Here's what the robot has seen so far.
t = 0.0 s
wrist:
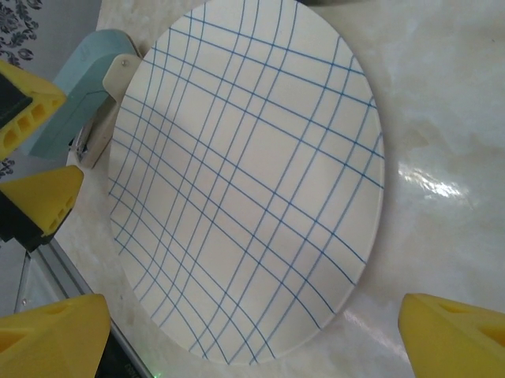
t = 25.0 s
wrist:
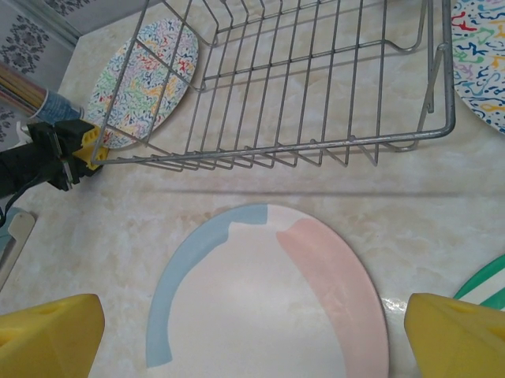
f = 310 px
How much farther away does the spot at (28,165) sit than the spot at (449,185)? 14.8 centimeters.
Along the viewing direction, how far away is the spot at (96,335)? 9.0 centimeters.
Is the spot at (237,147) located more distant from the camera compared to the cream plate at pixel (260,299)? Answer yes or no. Yes.
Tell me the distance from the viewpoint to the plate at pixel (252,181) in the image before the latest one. 20.8 centimeters.
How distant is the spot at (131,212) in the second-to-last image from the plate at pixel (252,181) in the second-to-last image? 14.7 centimeters.
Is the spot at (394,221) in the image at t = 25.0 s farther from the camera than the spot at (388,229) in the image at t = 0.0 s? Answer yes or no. Yes.
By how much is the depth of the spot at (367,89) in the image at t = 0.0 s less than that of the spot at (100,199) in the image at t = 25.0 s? 32.0 centimeters.
